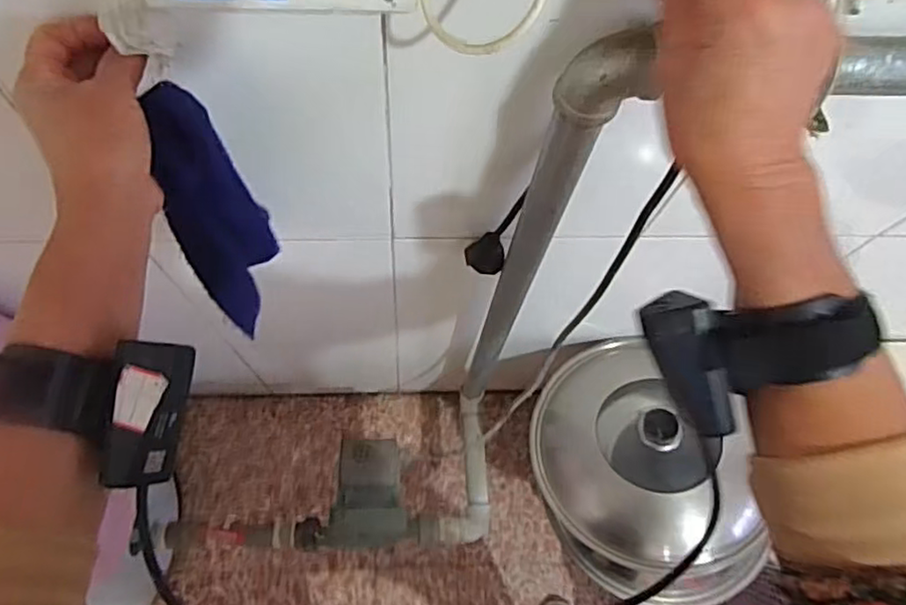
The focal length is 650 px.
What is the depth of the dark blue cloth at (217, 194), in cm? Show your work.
Edge pixels: (139, 98), (260, 304)
True size ≈ 17.0 cm
Size in pixels = √((260 - 139)² + (304 - 98)²) = 239 px
Distance = focal length × true size / size in pixels = 650 × 17.0 / 239 = 46.2 cm
